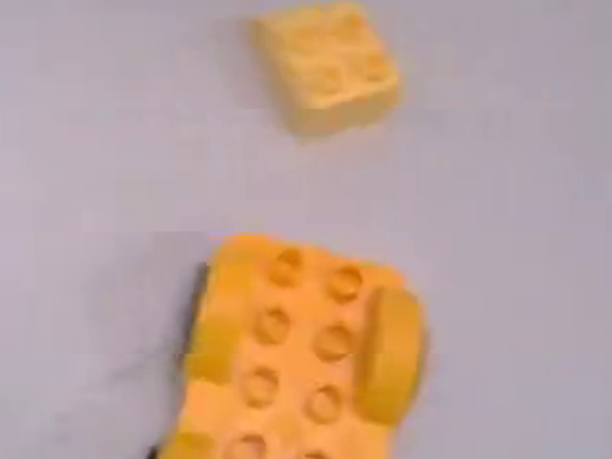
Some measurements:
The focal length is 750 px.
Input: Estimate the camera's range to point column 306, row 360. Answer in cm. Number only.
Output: 19
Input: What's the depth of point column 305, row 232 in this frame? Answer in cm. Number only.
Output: 23
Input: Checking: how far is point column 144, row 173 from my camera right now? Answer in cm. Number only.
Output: 23
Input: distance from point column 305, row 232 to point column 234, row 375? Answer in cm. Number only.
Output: 6
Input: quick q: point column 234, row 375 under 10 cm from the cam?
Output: No.
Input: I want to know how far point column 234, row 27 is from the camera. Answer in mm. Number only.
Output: 256
